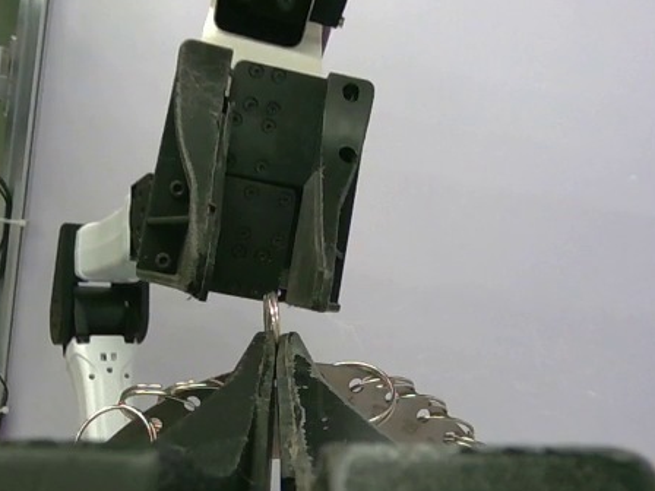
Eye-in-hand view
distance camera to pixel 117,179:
74 centimetres.
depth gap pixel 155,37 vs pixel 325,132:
49 centimetres.
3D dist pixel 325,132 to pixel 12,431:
75 centimetres.
